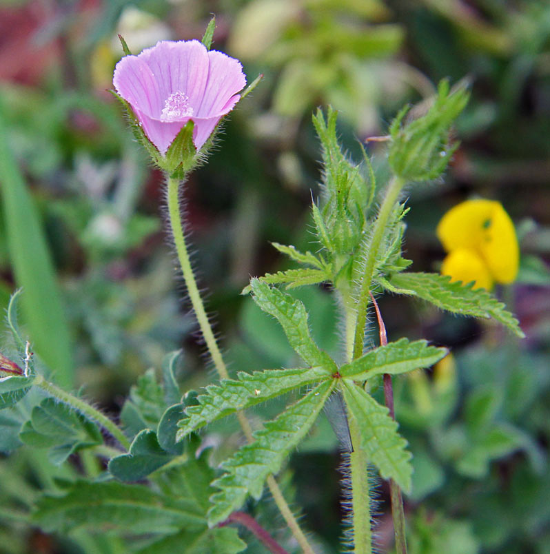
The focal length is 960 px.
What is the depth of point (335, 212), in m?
0.16
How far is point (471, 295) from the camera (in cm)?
16.7
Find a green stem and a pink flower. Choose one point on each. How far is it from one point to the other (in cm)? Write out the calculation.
Green stem: at (191, 278), depth ~ 17.1 cm
Pink flower: at (179, 89), depth ~ 17.4 cm
Difference in the image plane ~ 3.4 cm
Depth difference = 17.4 - 17.1 = 0.3 cm
Total distance = sqrt(difference in the image plane**2 + depth difference**2) = sqrt(3.4**2 + 0.3**2) = 3.4 cm
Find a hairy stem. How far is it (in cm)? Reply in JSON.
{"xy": [371, 261], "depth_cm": 15.7}
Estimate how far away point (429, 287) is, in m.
0.17
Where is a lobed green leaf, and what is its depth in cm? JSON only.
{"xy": [114, 509], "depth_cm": 18.4}
